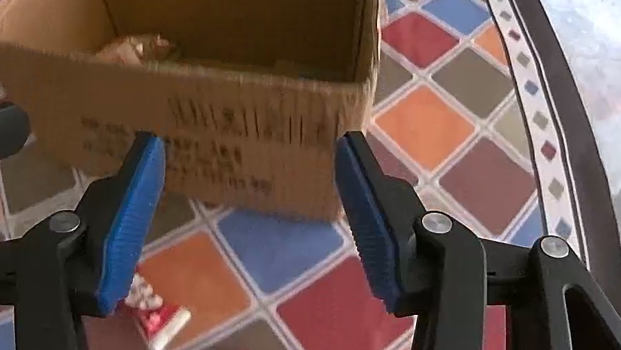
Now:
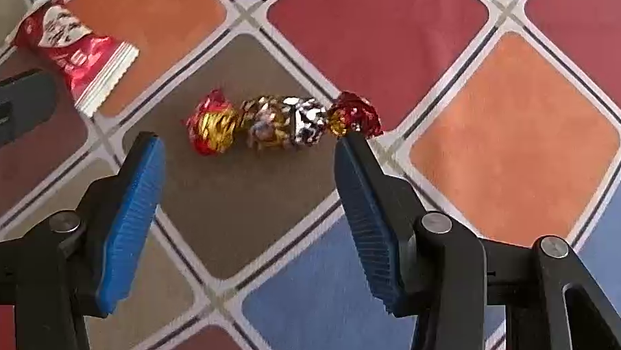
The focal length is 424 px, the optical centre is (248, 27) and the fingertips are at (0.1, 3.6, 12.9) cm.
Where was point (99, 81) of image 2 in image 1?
[165, 330]
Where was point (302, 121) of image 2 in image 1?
out of view
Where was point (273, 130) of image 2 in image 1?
out of view
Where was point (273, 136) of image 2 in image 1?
out of view
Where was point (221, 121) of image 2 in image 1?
out of view
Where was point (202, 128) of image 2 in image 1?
out of view
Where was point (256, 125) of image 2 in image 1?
out of view
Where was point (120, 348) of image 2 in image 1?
out of view
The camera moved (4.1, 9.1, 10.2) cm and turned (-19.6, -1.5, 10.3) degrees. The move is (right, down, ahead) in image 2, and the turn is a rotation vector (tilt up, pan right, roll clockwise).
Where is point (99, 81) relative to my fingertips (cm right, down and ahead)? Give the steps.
Same point in image 1: (165, 330)
Lens distortion: significant, but it mostly cancels in the depth
With the camera's turn undone = (165, 330) rotated by (19.6, 1.5, -10.3) degrees = (223, 155)
Shift in x = 223 − 99 = 124 px
Pixels from centre = 223 − 248 = -25 px
Depth = (focal length × move right − pixels from centre × move ahead) / shift = (424 × 4.1 − (-25) × 10.2) / 124 = (1738.4 − (-255)) / 124 = 1993.4 / 124 = 16.1 cm
Right of the camera ≈ -6.0 cm
Down from the camera ≈ 2.2 cm
From the fingertips = (right, down, depth) − fingertips = (-6.0, 2.2, 16.1) − (0.1, 3.6, 12.9) = (-6.1, -1.4, 3.2) cm
Between the fingers? no
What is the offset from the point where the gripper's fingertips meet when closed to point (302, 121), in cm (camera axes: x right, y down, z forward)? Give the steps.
Same point in image 1: out of view, so can't triangulate
Depth ≈ 12.8 cm
Right of the camera = (x − centre x) × depth / focal length = (302 − 248) × 12.8 / 424 = 1.6 cm
Down from the camera = (y − centre y) × depth / focal length = (121 − 27) × 12.8 / 424 = 2.8 cm
From the fingertips = (right, down, depth) − fingertips = (1.6, 2.8, 12.8) − (0.1, 3.6, 12.9) = (1.5, -0.8, -0.1) cm
Between the fingers? yes
